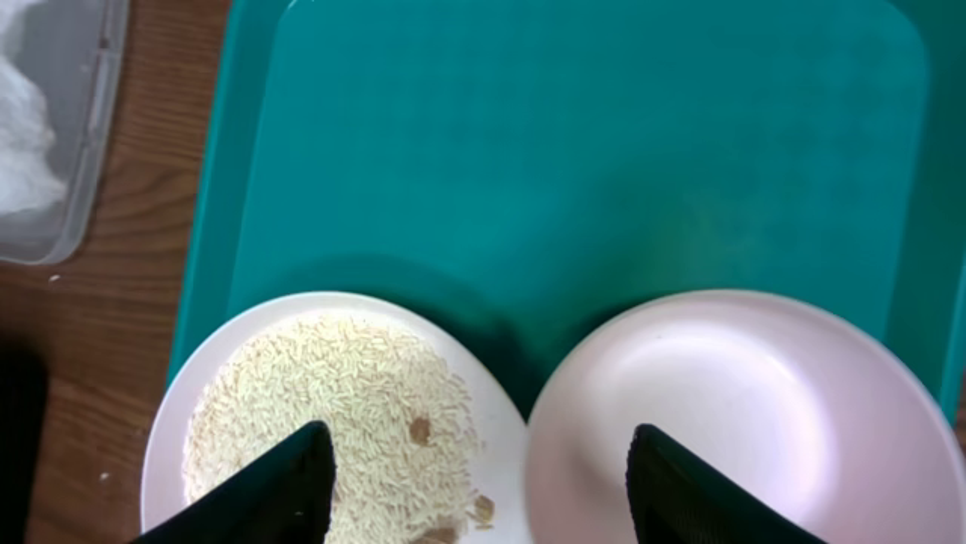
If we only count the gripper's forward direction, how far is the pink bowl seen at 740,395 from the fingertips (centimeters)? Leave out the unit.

7.3

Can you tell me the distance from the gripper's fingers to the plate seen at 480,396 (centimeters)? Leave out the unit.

9.7

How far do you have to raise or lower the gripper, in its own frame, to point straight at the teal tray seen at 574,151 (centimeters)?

3.2 up

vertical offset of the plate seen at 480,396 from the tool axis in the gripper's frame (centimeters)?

5.3 down

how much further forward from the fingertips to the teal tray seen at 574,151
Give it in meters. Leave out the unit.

0.132

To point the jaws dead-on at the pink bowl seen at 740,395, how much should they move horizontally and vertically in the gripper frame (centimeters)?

9.6 to the right / 4.6 down

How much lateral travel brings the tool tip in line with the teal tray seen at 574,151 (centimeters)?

3.9 to the right

